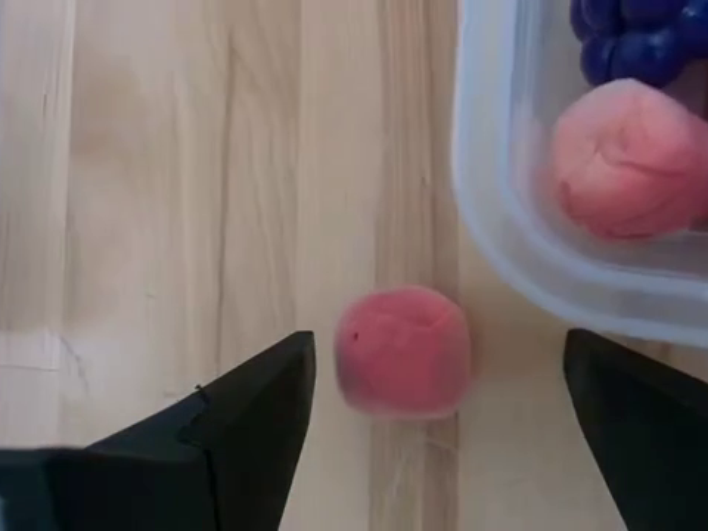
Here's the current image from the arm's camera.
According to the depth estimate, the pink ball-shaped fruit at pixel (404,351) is 0.101 meters from the camera.
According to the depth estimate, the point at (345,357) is 0.104 meters from the camera.
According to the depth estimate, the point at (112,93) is 0.173 meters from the camera.
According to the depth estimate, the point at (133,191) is 0.166 meters from the camera.
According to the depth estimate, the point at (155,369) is 0.157 meters from the camera.
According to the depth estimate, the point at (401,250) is 0.126 meters from the camera.
